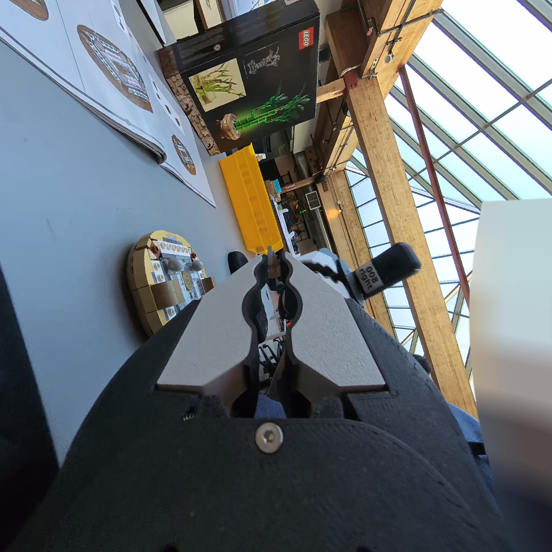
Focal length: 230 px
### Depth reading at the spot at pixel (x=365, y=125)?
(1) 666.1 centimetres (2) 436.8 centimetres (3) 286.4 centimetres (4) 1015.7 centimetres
2

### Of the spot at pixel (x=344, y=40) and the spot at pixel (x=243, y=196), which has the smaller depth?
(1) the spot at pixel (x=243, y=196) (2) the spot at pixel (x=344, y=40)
1

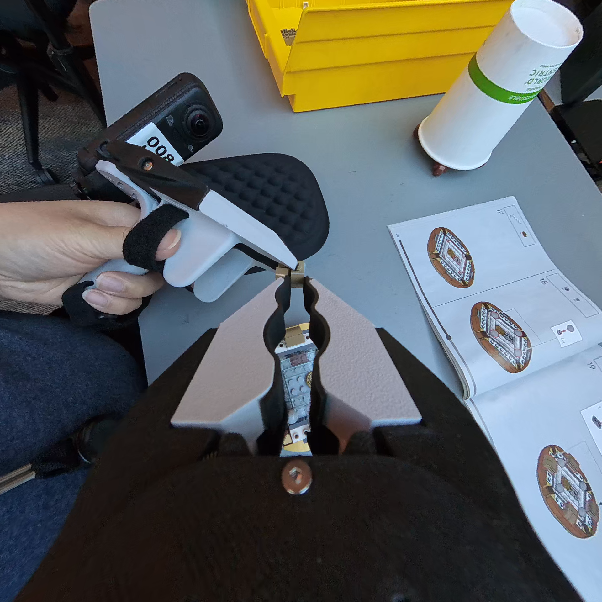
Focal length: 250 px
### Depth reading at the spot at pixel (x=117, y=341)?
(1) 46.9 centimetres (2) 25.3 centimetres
2

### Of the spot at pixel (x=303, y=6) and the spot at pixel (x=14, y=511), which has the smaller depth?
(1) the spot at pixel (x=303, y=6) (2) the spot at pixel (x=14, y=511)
2

